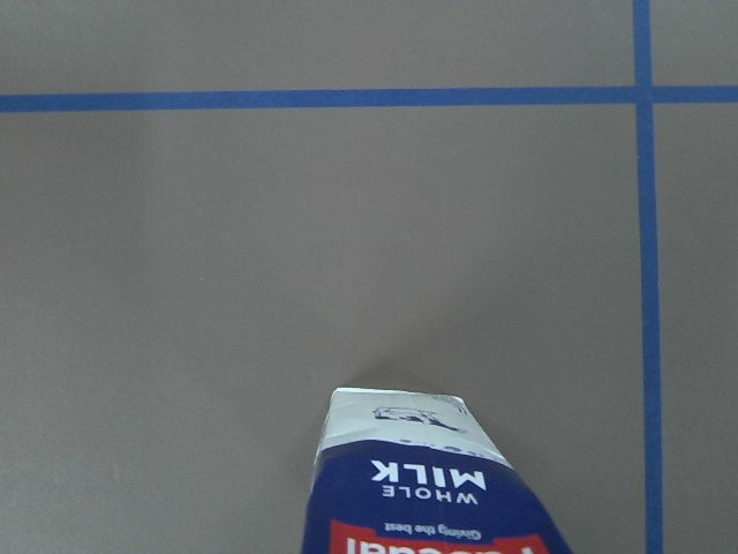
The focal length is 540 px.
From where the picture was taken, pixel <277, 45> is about 30.6 cm away.
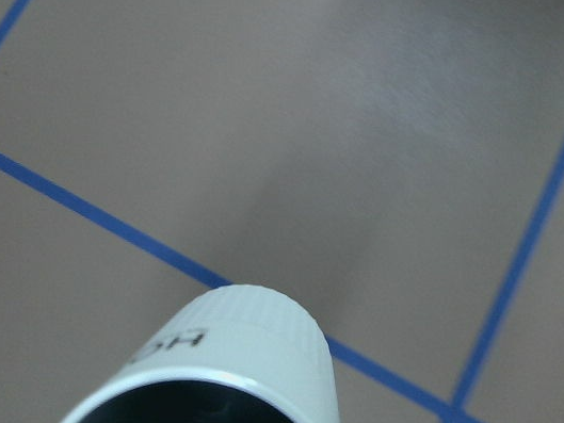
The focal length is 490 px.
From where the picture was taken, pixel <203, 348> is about 12.5 cm away.
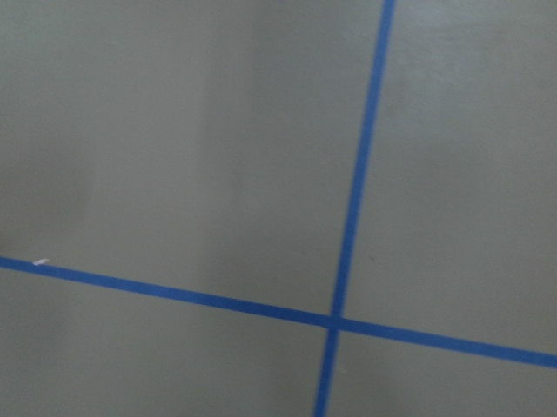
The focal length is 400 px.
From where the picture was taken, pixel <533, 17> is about 31.8 cm away.
